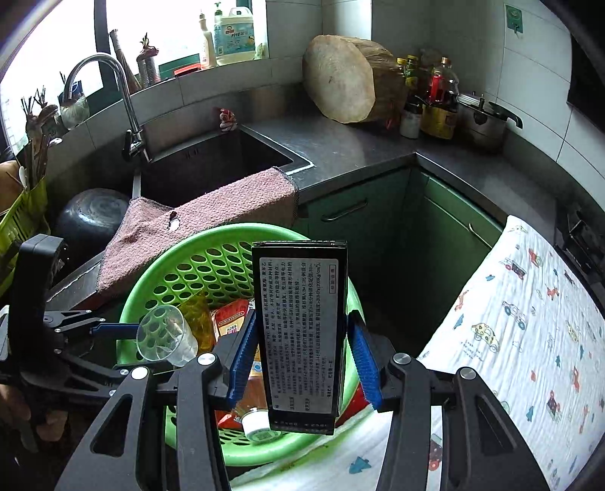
What is the depth value of the spot at <301, 264>? Tell me briefly.
Estimated at 11 centimetres.
Please give distance of the black box seen at <303, 332> from the spot at <188, 118>. Tell me briefly.
Estimated: 77 centimetres.
What's the distance from my viewpoint to the black box seen at <303, 332>? Tell me briefly.
10 centimetres from the camera.
What's the as-the-crow-flies distance from the spot at <301, 264> to the spot at <266, 371>? Tell me briefly.
They're about 6 centimetres apart.
What's the distance to the spot at <437, 207> from the camera position? Tell me briefly.
54 centimetres.
